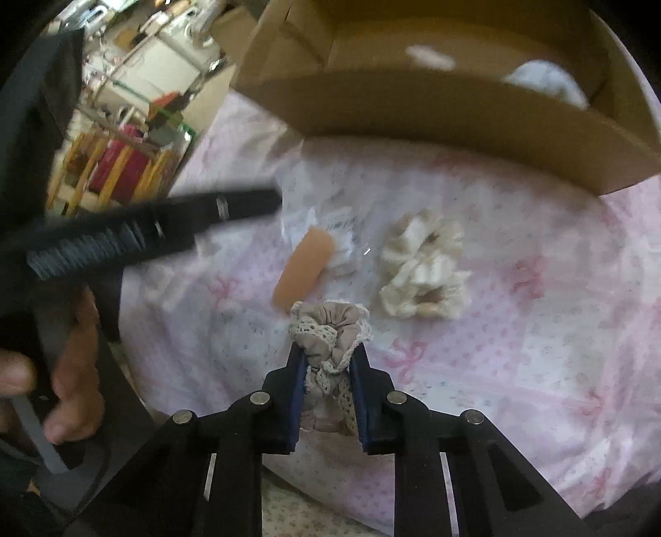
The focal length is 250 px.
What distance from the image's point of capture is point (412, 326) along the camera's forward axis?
13.5cm

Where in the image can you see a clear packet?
(339, 231)

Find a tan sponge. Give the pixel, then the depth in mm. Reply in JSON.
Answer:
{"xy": [304, 267], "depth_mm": 147}

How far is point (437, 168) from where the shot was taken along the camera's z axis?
0.144m

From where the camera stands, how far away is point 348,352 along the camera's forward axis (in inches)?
4.37

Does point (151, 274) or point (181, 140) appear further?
point (181, 140)

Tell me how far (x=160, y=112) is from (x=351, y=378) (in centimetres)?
177.0

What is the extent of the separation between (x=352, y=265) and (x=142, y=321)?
0.215 metres

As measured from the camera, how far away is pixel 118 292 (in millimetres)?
209

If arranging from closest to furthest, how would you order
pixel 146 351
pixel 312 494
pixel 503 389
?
pixel 503 389, pixel 312 494, pixel 146 351

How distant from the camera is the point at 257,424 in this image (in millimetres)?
69

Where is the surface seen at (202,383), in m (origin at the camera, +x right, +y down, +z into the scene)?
(-0.101, 0.078, 0.175)

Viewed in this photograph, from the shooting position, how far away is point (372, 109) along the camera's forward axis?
0.432 feet

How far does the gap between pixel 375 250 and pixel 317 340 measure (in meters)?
0.066

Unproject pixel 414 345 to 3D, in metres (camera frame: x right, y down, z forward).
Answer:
(0.048, 0.033, 0.133)

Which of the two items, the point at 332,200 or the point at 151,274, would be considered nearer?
the point at 332,200

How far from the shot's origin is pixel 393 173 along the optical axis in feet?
0.506

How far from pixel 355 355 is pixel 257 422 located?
0.052 meters

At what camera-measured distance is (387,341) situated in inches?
5.45

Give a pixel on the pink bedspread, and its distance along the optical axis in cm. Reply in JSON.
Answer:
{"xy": [537, 331], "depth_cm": 10.5}

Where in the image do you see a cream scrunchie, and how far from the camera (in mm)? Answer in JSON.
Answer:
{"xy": [422, 273], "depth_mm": 115}

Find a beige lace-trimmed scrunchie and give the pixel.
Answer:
(329, 331)
